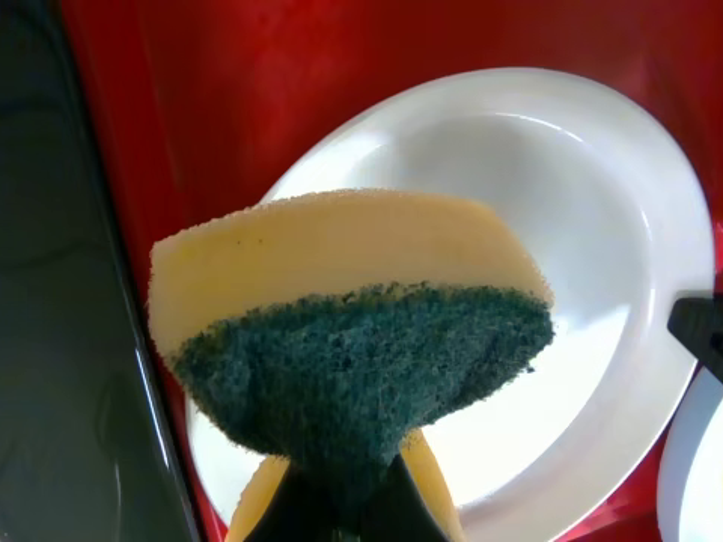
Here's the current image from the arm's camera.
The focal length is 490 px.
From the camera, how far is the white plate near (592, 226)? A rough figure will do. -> The camera is separated from the white plate near (592, 226) by 7 in.
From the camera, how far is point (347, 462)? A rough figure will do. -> Point (347, 462) appears at a camera distance of 3 in.
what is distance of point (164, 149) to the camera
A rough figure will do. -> The camera sees point (164, 149) at a depth of 5 in.
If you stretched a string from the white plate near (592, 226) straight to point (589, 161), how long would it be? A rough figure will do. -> The estimated distance from point (589, 161) to the white plate near (592, 226) is 1 in.
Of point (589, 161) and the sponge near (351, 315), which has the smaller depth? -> Out of point (589, 161) and the sponge near (351, 315), closest to the camera is the sponge near (351, 315).
